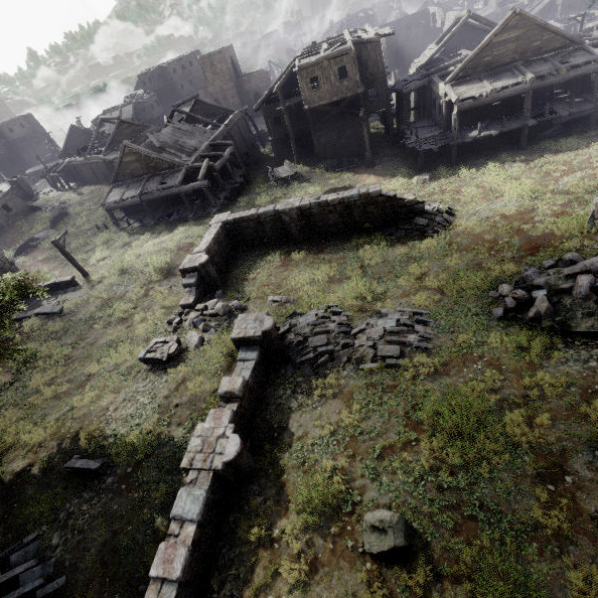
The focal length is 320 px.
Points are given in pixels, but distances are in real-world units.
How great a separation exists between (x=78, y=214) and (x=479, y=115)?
39969mm

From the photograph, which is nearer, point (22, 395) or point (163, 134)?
point (22, 395)

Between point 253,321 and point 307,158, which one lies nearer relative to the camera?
point 253,321

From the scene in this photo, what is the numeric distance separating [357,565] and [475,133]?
26407mm

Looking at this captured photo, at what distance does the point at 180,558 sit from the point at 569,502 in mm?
8216

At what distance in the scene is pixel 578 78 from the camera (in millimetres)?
22451

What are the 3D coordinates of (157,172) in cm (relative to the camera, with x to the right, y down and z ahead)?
(-1291, -1156, 2889)

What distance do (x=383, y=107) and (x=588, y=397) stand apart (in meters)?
29.2

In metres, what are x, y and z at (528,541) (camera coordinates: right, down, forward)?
(4.44, 4.69, 6.44)

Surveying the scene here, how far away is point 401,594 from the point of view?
6416 millimetres

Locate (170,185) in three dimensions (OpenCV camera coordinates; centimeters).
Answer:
(-1100, -973, 2715)

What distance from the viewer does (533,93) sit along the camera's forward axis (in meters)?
23.1

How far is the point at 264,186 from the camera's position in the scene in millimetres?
29534

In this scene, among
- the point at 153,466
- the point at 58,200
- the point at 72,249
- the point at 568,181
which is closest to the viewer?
the point at 153,466

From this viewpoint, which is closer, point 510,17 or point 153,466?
point 153,466

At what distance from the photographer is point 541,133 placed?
954 inches

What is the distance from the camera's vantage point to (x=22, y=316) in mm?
19266

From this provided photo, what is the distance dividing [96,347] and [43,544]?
29.2ft

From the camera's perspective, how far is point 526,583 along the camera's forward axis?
5724 mm

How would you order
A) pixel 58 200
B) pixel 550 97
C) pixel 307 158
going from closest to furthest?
pixel 550 97 → pixel 307 158 → pixel 58 200

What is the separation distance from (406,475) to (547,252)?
10.7m

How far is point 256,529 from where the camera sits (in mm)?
8309

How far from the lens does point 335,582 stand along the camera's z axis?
7.05 meters
